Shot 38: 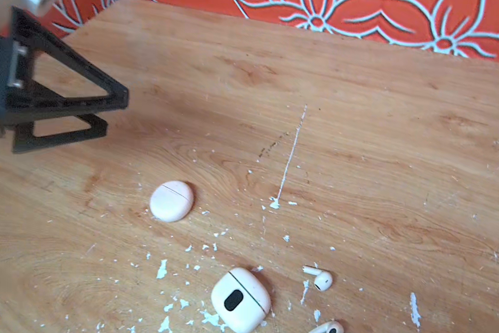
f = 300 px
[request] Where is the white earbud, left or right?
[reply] Right
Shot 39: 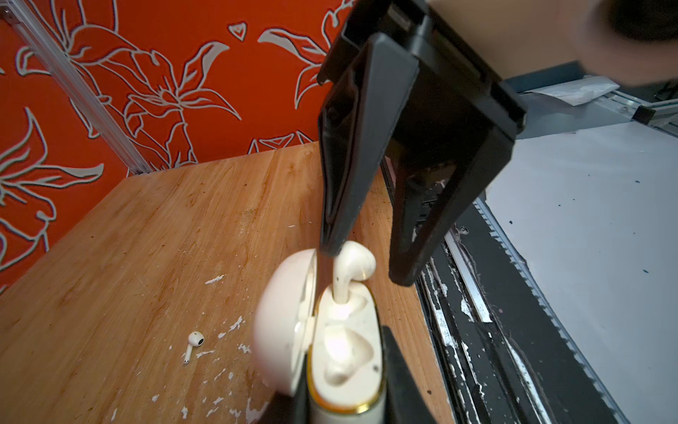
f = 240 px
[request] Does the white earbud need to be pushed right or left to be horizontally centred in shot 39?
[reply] Right
